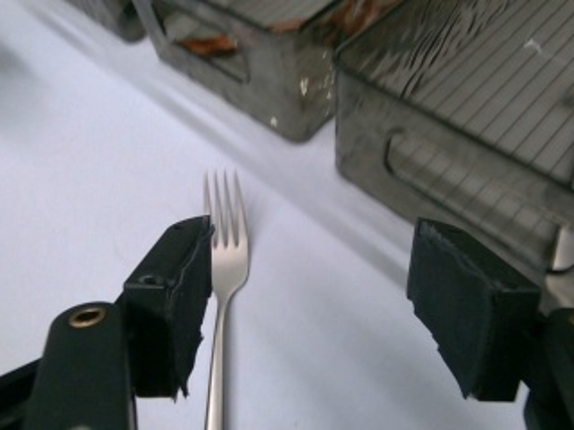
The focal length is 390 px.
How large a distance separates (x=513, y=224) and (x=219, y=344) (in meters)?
0.157

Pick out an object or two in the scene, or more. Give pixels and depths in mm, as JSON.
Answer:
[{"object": "fork", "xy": [225, 269], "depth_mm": 202}]

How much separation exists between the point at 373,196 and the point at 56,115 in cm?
23.4

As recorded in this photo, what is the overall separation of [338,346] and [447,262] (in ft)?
0.349

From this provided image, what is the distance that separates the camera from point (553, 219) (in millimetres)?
132

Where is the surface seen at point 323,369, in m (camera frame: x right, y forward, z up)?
(0.016, 0.174, -0.069)

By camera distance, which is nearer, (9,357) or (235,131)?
(9,357)

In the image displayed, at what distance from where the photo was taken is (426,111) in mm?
144

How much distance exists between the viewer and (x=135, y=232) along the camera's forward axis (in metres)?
0.221

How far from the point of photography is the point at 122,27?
30.0 cm

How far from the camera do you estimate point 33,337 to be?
0.642ft

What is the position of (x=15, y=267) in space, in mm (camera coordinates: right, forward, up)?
(-157, 218, -31)

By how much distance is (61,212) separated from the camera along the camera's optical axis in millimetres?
233

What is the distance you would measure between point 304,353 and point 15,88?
0.303 metres

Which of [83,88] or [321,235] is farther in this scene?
[83,88]

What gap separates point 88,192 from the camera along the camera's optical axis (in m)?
0.239

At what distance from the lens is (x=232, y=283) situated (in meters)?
0.198

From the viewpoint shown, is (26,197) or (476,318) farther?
(26,197)
